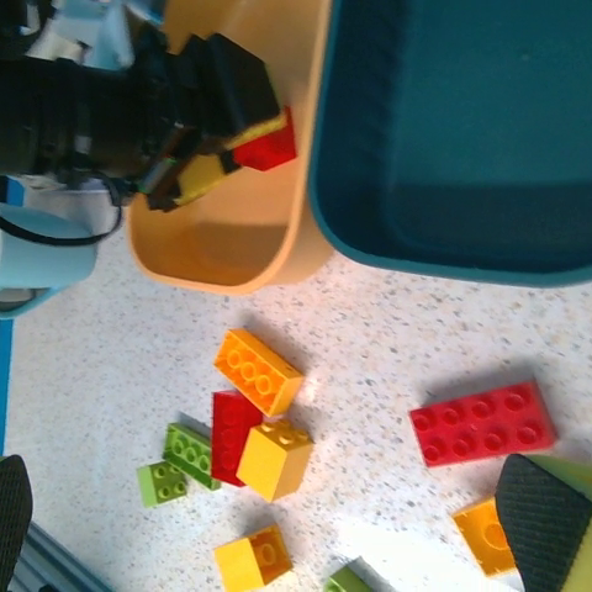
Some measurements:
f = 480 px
i need to know: does the green lego near 186,449 go farther from the camera or closer to the camera when it's moved to the long red lego near 498,422?
closer
Pretend the robot grabs the long red lego near 498,422 and brings it to the yellow lego near 252,366. Does the gripper carry it left or right in the frame?
left
Relative to the yellow lego near 252,366, where is the green lego near 186,449 along the camera's left/right, up/down and forward/back axes? Report lengths in cm. Roughly is fine. Positive means left and down and forward.
(5, 7, 5)
I'm curious, is the yellow lego near 252,366 wider than 7 cm?
No.
Considering the gripper fingers open to 2 cm, is the long red lego near 498,422 too wide to fit between them?
Yes.
